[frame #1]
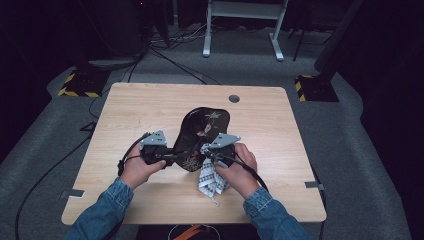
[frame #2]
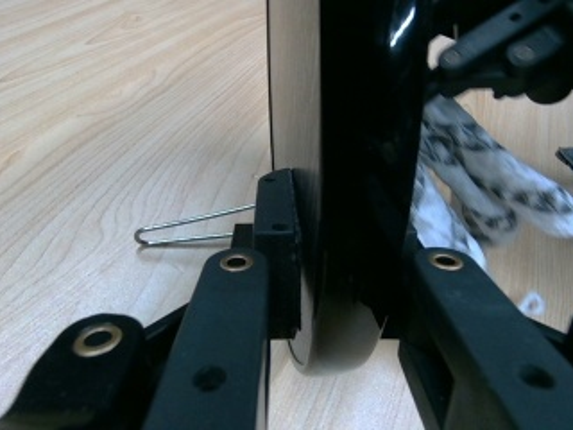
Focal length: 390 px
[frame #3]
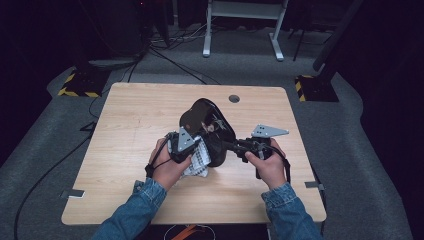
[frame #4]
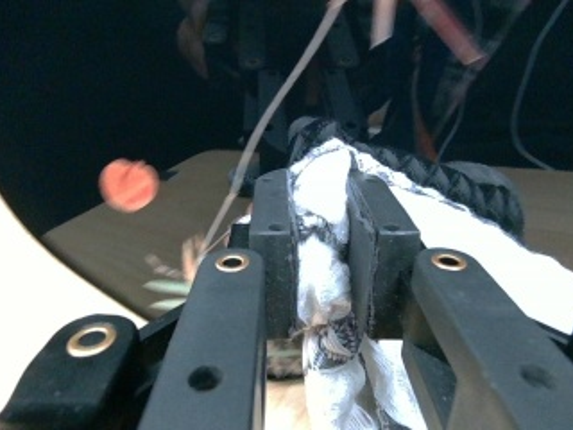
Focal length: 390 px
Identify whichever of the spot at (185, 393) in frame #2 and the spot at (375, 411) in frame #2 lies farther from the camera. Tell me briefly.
The spot at (375, 411) in frame #2 is deeper.

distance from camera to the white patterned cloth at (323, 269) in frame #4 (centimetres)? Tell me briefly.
Somewhere near 9.6 cm.

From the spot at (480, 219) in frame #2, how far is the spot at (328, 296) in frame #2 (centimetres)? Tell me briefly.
Estimated: 13.0 cm.

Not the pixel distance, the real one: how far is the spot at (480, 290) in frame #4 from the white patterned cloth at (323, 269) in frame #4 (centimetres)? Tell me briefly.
I get 3.9 cm.

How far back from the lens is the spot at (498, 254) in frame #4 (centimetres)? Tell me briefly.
Estimated at 9.6 cm.

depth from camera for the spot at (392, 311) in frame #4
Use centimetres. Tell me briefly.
8.3 cm or so.

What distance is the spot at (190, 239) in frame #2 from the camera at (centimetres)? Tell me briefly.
Roughly 20.8 cm from the viewpoint.

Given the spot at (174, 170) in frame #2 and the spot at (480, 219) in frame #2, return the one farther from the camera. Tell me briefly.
The more distant is the spot at (174, 170) in frame #2.

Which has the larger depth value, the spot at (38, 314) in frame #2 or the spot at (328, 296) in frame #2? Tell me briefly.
the spot at (38, 314) in frame #2

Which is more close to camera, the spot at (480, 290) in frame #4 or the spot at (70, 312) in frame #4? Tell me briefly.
The spot at (480, 290) in frame #4 is closest.

